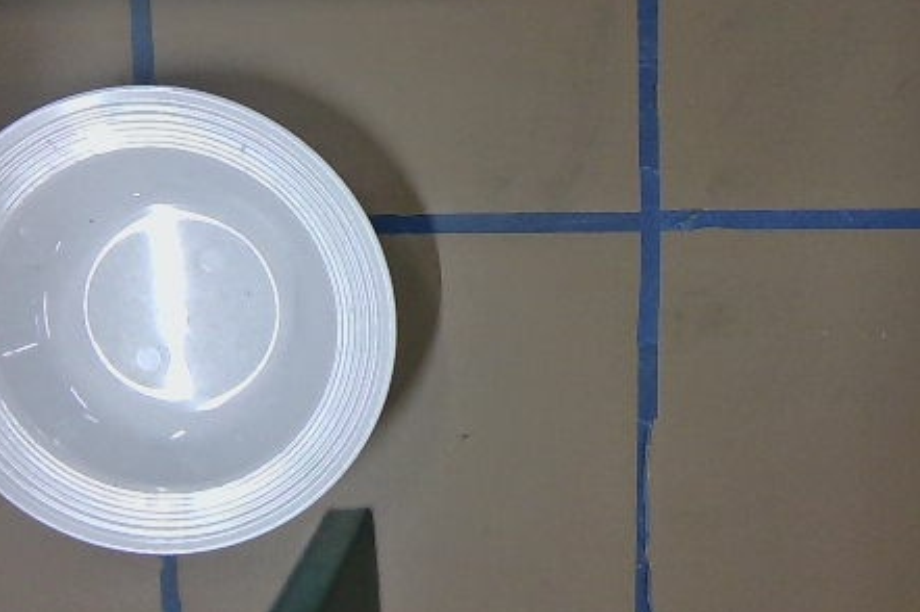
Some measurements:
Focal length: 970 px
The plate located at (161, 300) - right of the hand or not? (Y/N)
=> N
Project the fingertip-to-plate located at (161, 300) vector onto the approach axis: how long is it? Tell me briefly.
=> 31.0 cm in the pointing direction.
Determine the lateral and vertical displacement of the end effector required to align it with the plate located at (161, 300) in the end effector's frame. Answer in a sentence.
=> Move 22.4 cm left and 3.8 cm down.
